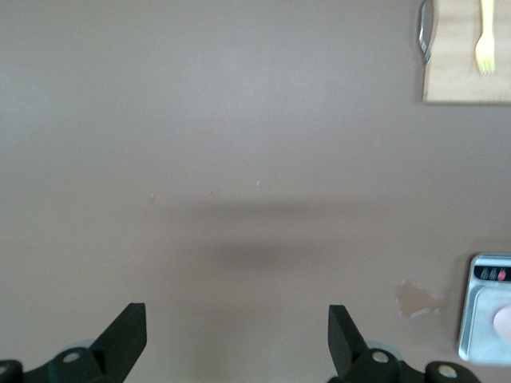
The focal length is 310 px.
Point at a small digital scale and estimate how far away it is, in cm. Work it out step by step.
Location: (485, 331)
Endpoints: (484, 253), (484, 363)
Apparent size = 363 − 253 = 110 px
Real size ≈ 20.0 cm
Distance from the camera = focal length × real size ÷ apparent size = 310 × 20.0 ÷ 110 = 56.4 cm
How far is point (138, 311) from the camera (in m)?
0.15
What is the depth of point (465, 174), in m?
0.52
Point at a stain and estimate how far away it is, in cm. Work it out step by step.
Location: (416, 301)
Endpoints: (396, 294), (437, 312)
Apparent size = √((437 − 396)² + (312 − 294)²) = 45 px
Real size ≈ 8.5 cm
Distance from the camera = focal length × real size ÷ apparent size = 310 × 8.5 ÷ 45 = 58.6 cm
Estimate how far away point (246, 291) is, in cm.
56.3
